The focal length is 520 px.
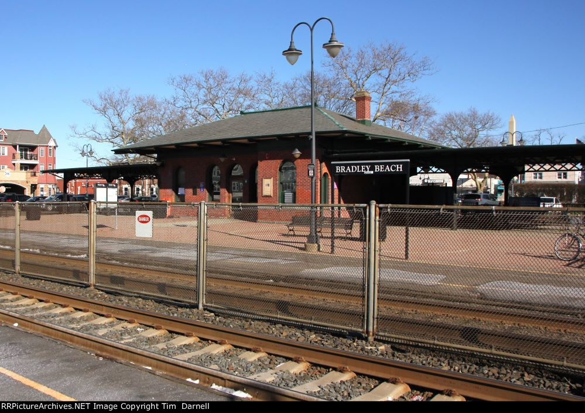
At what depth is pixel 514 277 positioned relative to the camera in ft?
23.6

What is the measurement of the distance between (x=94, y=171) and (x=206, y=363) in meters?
39.1

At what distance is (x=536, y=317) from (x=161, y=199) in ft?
95.1

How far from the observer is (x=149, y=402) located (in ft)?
16.4

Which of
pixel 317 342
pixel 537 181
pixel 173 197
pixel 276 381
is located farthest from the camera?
pixel 537 181

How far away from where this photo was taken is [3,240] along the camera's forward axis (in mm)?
13484

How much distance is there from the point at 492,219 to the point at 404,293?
141 inches

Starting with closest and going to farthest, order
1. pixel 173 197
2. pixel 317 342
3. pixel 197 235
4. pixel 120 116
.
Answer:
1. pixel 317 342
2. pixel 197 235
3. pixel 173 197
4. pixel 120 116

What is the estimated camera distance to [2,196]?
185 ft

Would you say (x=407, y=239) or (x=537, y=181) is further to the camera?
(x=537, y=181)

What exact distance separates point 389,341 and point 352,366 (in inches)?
47.9

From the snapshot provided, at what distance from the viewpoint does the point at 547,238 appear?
21.4 ft

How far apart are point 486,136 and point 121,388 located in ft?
256

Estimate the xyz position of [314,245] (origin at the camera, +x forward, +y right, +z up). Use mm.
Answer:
(11680, 488, -884)

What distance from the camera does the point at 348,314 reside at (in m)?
7.51

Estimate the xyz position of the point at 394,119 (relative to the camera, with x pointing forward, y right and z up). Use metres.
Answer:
(57.88, 11.37, 9.74)

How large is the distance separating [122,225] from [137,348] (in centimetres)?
434

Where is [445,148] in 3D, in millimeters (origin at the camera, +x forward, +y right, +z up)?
(26062, 7711, 2914)

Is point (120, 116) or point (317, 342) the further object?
point (120, 116)

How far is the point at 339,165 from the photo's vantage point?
1013 inches

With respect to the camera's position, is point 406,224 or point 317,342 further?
point 406,224

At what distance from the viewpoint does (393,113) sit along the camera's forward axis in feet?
189

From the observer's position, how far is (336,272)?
9.04 m
